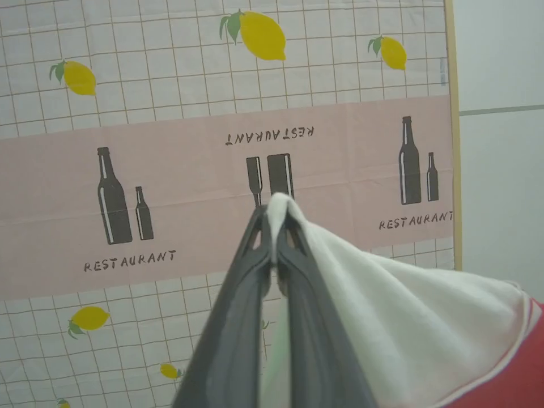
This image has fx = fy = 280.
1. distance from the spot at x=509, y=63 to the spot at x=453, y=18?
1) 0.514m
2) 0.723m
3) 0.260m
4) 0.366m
4) 0.366m
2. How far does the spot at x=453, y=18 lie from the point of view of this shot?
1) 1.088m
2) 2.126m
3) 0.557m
3) 0.557m
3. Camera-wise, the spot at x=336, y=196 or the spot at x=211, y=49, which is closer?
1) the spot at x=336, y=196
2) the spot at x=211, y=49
2) the spot at x=211, y=49
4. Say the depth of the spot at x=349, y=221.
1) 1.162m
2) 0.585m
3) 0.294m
2) 0.585m
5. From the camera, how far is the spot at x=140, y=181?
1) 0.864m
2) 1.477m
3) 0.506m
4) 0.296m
3) 0.506m
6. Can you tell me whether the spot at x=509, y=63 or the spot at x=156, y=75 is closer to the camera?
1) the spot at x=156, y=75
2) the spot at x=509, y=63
1) the spot at x=156, y=75
